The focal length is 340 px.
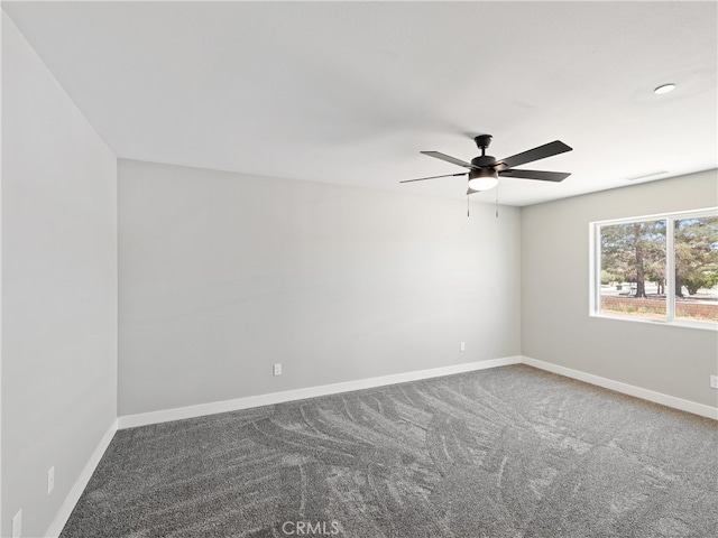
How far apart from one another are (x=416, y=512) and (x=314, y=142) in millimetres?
2747

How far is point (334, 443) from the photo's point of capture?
2900 mm

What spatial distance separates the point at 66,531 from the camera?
192 cm

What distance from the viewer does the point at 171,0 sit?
4.50 feet

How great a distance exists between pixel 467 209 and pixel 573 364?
262 cm

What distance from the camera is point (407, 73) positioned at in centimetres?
186

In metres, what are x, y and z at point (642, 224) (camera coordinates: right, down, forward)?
(3.49, -0.55, 4.25)

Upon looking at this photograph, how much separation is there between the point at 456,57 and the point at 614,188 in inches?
148

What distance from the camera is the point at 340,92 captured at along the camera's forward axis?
206cm

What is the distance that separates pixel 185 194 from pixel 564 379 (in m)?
5.21

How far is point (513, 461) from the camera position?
265 centimetres

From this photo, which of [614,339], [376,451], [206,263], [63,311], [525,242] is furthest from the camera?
[525,242]

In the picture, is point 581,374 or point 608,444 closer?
point 608,444

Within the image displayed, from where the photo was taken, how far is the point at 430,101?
217 centimetres

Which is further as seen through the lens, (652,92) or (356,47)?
(652,92)

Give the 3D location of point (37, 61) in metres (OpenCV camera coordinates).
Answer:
(-1.60, -1.03, 1.71)

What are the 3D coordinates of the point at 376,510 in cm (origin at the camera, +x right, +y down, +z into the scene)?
(11, 147, 209)

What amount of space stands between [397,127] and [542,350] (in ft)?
14.1

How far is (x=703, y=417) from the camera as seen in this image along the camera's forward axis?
3.49 metres

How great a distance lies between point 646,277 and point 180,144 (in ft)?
17.4

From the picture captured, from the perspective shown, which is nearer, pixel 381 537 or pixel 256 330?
pixel 381 537

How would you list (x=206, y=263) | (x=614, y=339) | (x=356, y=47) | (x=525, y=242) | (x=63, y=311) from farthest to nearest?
(x=525, y=242)
(x=614, y=339)
(x=206, y=263)
(x=63, y=311)
(x=356, y=47)

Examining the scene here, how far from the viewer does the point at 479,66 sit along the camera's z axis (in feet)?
5.89
